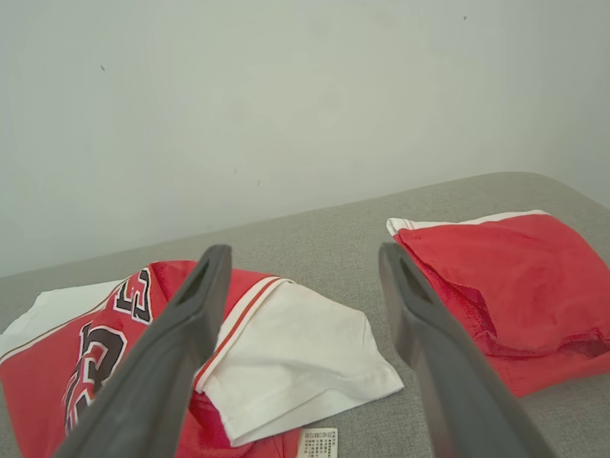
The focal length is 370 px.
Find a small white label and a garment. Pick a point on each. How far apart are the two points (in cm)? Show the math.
Small white label: at (316, 457), depth ~ 22.6 cm
Garment: at (558, 327), depth ~ 22.2 cm
Difference across the image ~ 16.8 cm
Depth difference = 22.6 - 22.2 = 0.4 cm
Total distance = sqrt(difference across the image**2 + depth difference**2) = sqrt(16.8**2 + 0.4**2) = 16.8 cm
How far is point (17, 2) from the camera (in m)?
0.511
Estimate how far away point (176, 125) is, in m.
0.598
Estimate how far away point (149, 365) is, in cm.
6.7
